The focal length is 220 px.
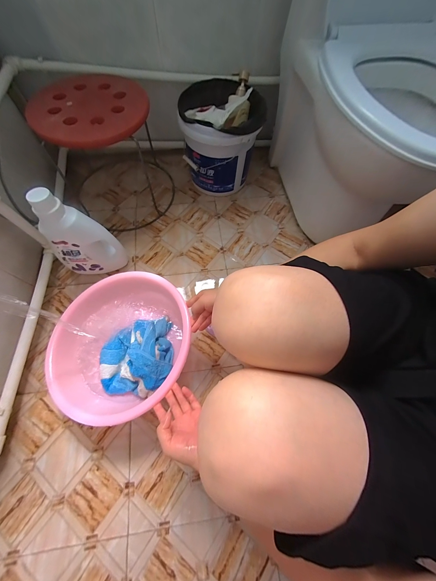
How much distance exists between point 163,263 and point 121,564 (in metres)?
0.69

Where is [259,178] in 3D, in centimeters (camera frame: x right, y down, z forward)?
(16.5, -45.9, 88.1)

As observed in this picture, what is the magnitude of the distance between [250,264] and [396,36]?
63.7 centimetres

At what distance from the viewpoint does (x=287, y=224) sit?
2.613 ft

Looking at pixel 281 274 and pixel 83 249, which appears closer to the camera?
pixel 281 274

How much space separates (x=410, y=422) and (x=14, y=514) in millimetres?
745

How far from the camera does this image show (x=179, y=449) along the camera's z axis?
34.4 cm

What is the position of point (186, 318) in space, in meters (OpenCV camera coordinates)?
(-0.076, 0.061, 0.517)

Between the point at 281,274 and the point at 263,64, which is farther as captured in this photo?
the point at 263,64

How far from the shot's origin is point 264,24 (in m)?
0.73

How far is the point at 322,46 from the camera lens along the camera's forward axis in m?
0.50

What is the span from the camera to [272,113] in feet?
2.62

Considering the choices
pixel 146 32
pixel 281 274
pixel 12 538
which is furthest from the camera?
pixel 146 32

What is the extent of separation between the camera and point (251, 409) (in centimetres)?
17.2

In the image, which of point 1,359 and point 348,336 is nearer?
point 348,336

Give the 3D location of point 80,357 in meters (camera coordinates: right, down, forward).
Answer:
(-0.351, 0.166, 0.562)

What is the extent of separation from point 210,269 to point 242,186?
387 millimetres

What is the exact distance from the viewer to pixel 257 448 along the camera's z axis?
160 millimetres

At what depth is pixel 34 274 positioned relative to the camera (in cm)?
66.2

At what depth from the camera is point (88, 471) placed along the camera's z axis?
20.26 inches

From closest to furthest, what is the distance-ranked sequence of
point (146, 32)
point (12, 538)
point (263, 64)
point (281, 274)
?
point (281, 274)
point (12, 538)
point (146, 32)
point (263, 64)

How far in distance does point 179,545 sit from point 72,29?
129.5 cm

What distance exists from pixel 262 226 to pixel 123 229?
49.5 cm
